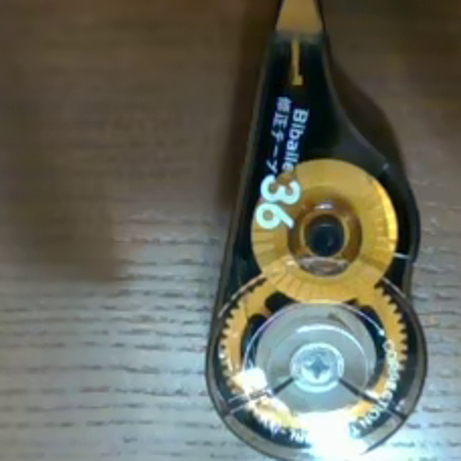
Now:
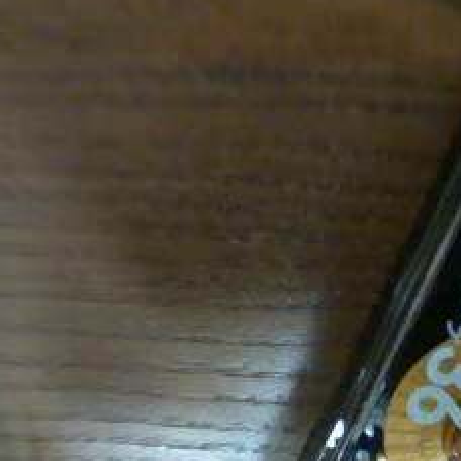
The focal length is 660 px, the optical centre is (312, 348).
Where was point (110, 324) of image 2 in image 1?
[62, 192]
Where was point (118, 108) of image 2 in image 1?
[60, 50]
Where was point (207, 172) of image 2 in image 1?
[116, 88]
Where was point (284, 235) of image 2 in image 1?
[166, 125]
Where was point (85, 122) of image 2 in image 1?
[42, 60]
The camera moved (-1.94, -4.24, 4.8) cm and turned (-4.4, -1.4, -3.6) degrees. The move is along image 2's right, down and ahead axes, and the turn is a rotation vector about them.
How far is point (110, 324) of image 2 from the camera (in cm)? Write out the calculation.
In image 1: (62, 192)
Lens distortion: small
Corrected for the turn = (62, 192) rotated by (4.4, 1.4, 3.6) degrees = (87, 124)
Parallax in y = 124 − 324 = -200 px
Pixels from centre = 124 − 348 = -224 px
Depth = (focal length × move down − pixels from centre × move ahead) ÷ parallax = (660 × (-4.24) − (-224) × 4.8) ÷ (-200) = (-2798.4 − (-1075.2)) ÷ (-200) = -1723.2 ÷ (-200) = 8.6 cm
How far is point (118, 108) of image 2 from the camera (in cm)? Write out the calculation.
In image 1: (60, 50)
Lens distortion: small
Corrected for the turn = (60, 50) rotated by (4.4, 1.4, 3.6) degrees = (90, -26)
Parallax in y = -26 − 108 = -134 px
Pixels from centre = -26 − 348 = -374 px
Depth = (focal length × move down − pixels from centre × move ahead) ÷ parallax = (660 × (-4.24) − (-374) × 4.8) ÷ (-134) = (-2798.4 − (-1795.2)) ÷ (-134) = -1003.2 ÷ (-134) = 7.5 cm
